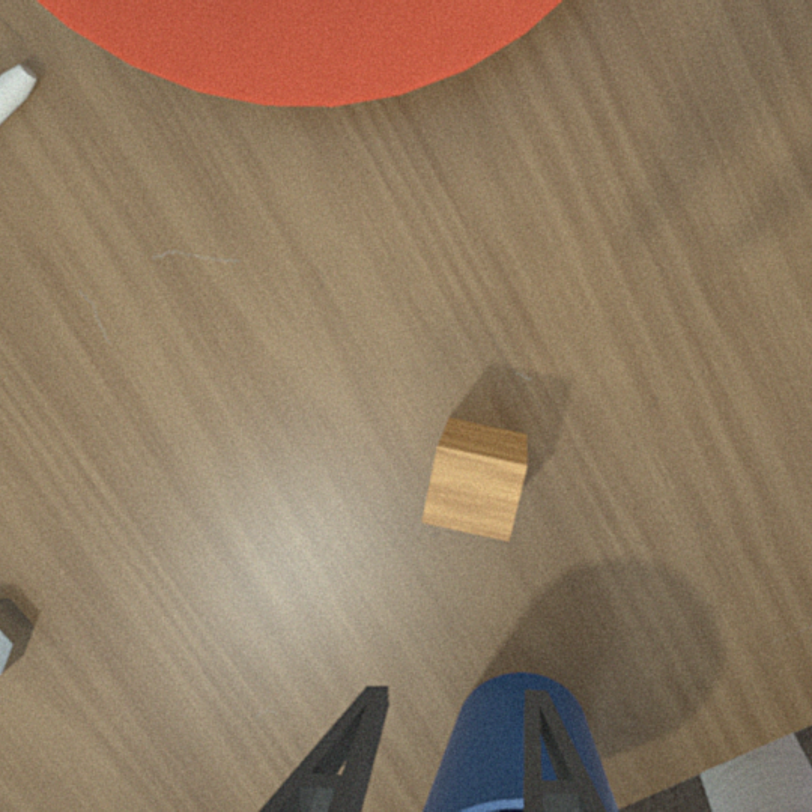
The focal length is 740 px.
* **gap fingertips the nut seen at column 5, row 632:** 23 centimeters
* **lateral correction for pixel column 763, row 167:** right
* **remaining gripper advance to the cup seen at column 496, row 748:** 8 centimeters
